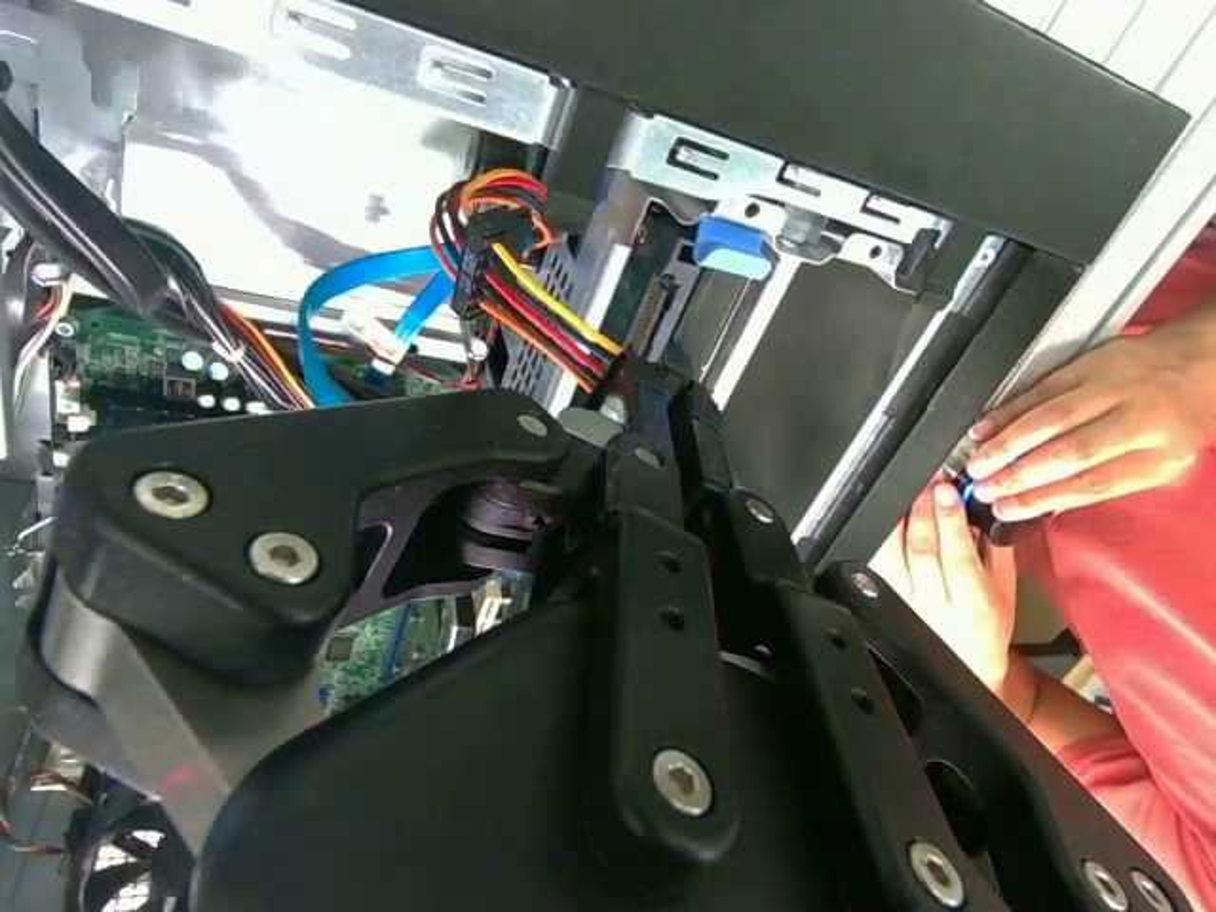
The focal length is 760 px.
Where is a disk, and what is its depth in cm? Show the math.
Position in the image: (736, 249)
Opposite edges: (727, 273), (740, 223)
Size in pixels = sqrt((740 - 727)**2 + (273 - 223)**2) = 52 px
Physical size ~ 1.2 cm
Distance = focal length * physical size / size in pixels = 760 * 1.2 / 52 = 17.5 cm
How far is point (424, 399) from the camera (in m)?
0.11
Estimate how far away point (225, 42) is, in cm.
11.4
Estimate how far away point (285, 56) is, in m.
0.12
